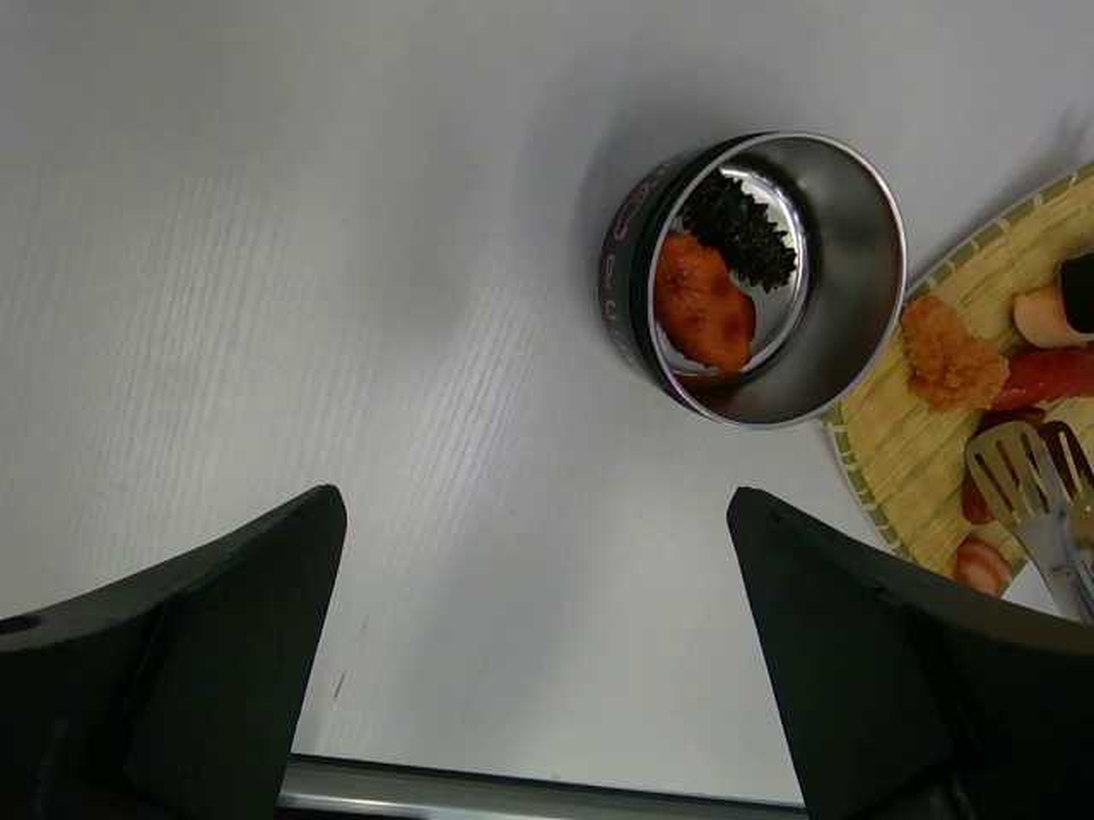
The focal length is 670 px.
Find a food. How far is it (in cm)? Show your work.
Position in the image: (959, 368)
Endpoints: (915, 394), (969, 334)
Size in pixels = √((969 − 915)² + (394 − 334)²) = 81 px
Physical size ≈ 4.0 cm
Distance from the camera = focal length × physical size ÷ size in pixels = 670 × 4.0 ÷ 81 = 33.1 cm
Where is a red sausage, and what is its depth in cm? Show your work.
Position in the image: (1043, 374)
Endpoints: (1037, 350), (1046, 401)
Size in pixels = √((1046 − 1037)² + (401 − 350)²) = 52 px
Physical size ≈ 2.9 cm
Distance from the camera = focal length × physical size ÷ size in pixels = 670 × 2.9 ÷ 52 = 37.4 cm
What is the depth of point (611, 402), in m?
0.33
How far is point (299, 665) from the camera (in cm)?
12.2
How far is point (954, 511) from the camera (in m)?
0.40
